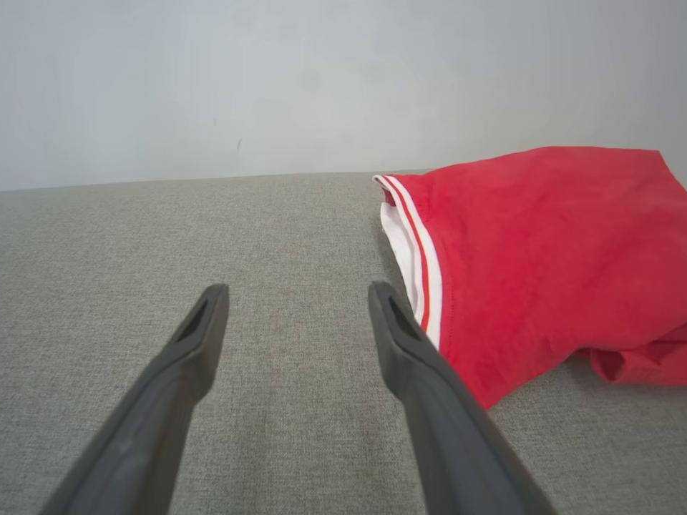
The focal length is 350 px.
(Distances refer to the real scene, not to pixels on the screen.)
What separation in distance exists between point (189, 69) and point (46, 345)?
442 millimetres

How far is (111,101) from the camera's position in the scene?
50.4 centimetres

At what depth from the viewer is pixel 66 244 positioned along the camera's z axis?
0.250 metres

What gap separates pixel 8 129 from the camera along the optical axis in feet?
1.704

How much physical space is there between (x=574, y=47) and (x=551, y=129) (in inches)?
3.96

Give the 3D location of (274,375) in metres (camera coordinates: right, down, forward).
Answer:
(-0.036, 0.062, 0.178)

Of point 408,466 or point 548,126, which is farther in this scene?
point 548,126

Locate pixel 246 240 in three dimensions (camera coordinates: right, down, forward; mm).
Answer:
(-77, -13, 277)

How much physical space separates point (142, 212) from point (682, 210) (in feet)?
1.234

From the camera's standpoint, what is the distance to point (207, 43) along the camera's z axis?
0.475 m

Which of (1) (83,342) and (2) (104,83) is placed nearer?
(1) (83,342)

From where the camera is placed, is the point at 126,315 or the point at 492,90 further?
the point at 492,90

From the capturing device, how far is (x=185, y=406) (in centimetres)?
8.5

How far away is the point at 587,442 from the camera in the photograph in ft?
0.539

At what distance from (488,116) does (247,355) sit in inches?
19.61

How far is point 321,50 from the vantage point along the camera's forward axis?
485 millimetres

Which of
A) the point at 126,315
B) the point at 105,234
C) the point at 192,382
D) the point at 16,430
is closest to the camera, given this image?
the point at 192,382

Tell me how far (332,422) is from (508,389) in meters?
0.082

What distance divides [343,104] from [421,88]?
108 mm

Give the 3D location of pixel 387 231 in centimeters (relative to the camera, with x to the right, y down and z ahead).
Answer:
(2.8, -1.7, 23.6)

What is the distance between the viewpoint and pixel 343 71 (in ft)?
1.636

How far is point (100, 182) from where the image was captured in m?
0.571

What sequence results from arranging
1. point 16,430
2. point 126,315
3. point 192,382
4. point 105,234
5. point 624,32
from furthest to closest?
point 624,32, point 105,234, point 126,315, point 16,430, point 192,382
